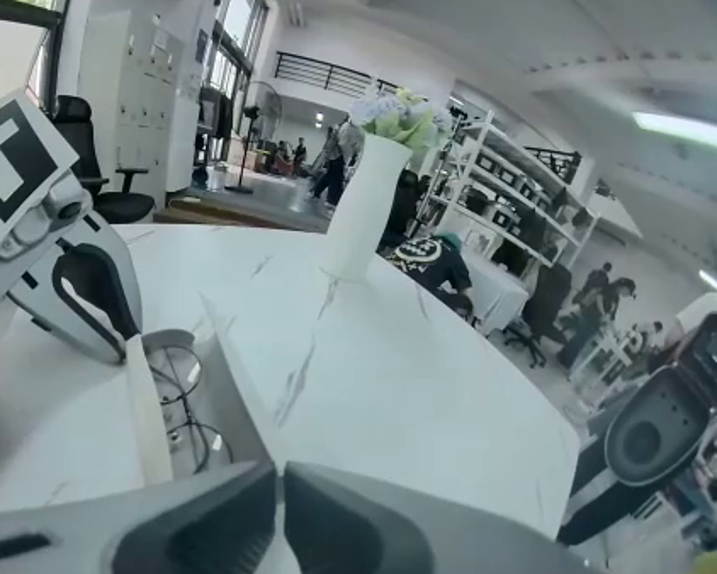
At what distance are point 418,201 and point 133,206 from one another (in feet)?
9.641

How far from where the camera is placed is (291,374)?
0.740 ft

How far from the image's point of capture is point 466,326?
522mm

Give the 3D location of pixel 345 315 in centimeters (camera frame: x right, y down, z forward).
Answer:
(-1.8, 3.9, 36.6)

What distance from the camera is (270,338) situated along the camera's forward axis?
0.257 m

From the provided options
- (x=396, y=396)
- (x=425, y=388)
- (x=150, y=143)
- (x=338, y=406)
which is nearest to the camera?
(x=338, y=406)

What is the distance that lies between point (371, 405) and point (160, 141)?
2903mm

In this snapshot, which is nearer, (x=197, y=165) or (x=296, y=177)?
(x=197, y=165)

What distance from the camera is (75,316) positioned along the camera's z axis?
10.9 centimetres

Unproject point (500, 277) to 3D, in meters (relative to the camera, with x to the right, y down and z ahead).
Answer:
(1.211, -0.108, 2.191)

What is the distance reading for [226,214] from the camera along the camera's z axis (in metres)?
2.633

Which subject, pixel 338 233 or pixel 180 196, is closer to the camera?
pixel 338 233

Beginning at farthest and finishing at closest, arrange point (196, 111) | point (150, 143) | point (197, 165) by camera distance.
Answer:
point (197, 165) > point (196, 111) > point (150, 143)

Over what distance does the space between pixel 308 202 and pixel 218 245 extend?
12.432 ft

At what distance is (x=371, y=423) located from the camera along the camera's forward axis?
0.214 m

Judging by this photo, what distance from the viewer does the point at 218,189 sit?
120.19 inches

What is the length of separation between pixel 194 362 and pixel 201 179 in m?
3.859

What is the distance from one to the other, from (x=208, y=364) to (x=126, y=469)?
0.357 feet

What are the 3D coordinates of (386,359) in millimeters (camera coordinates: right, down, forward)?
(37, 88, 314)

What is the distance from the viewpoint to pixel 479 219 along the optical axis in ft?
8.860

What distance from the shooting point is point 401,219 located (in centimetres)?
302.8

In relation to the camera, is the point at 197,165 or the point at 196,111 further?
the point at 197,165

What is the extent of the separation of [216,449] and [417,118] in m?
0.450
